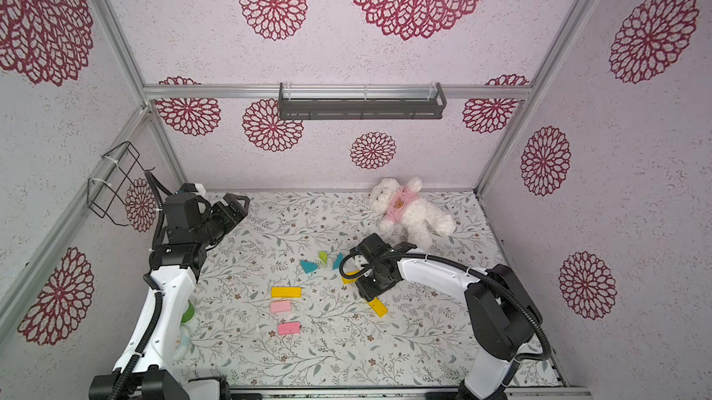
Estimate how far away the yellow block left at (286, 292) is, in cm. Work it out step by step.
Opposite edges: (270, 292), (303, 292)
Physical span: about 10.1 cm
Apparent span = 303 - 270 = 33 px
Focal length: about 310 px
Depth = focal length * physical span / apparent span = 310 * 10.1 / 33 = 94.9 cm
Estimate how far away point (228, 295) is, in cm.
95.7
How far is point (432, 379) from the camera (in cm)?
80.3
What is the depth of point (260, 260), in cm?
103.7
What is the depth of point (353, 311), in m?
0.923
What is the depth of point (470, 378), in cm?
64.9
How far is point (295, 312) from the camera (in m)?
0.922
